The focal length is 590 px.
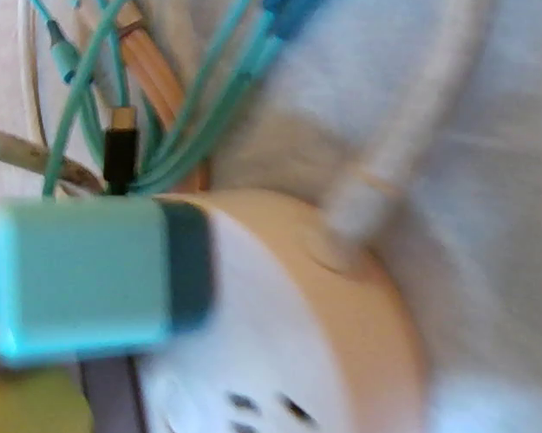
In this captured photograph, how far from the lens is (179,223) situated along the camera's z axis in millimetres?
107

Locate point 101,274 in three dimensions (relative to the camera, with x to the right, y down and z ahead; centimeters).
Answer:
(-2.9, 0.9, 9.6)

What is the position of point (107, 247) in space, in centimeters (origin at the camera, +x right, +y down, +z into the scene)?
(-2.8, 0.5, 9.7)

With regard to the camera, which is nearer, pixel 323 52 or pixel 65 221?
pixel 65 221

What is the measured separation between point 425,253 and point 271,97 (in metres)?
0.057

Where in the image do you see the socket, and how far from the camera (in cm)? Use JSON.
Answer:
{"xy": [298, 390], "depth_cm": 9.9}

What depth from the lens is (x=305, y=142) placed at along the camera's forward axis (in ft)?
0.444

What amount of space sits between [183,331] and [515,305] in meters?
0.062

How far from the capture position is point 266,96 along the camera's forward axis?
14.4 cm

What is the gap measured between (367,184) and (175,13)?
0.097 m

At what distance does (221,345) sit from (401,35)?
2.81 inches

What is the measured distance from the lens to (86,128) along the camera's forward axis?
20.5 centimetres

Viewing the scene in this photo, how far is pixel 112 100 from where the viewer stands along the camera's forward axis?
211mm

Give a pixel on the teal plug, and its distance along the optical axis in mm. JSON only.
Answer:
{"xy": [72, 287], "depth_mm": 92}

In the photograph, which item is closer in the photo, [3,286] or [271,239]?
[3,286]

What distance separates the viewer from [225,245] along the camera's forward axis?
109mm

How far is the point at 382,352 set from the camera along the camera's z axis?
104 mm

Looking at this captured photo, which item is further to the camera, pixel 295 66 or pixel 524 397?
pixel 295 66

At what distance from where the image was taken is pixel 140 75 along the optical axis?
166mm
